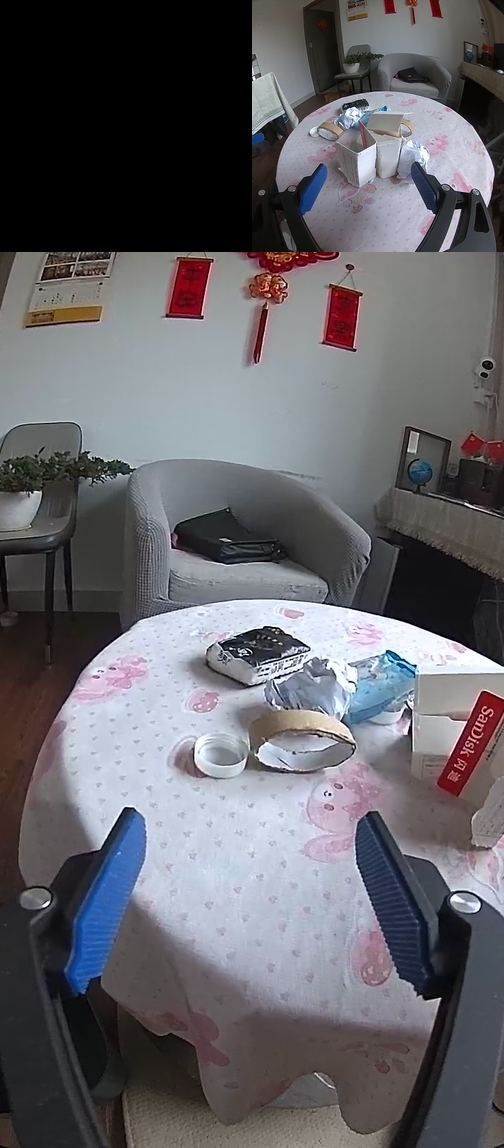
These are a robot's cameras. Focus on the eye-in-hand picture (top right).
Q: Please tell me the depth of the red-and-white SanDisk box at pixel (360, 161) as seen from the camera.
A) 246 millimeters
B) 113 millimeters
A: B
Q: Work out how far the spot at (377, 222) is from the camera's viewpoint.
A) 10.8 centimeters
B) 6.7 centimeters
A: A
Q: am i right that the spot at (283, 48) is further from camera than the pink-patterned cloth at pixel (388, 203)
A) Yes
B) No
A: A
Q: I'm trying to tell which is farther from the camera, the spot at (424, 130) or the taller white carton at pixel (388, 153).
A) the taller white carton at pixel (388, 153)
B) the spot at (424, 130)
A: B
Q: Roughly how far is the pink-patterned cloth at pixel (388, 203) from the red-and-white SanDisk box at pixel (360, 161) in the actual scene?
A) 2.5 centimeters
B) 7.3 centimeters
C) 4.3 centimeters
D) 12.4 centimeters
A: B
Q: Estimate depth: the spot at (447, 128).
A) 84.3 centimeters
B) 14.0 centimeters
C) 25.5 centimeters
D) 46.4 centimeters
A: C
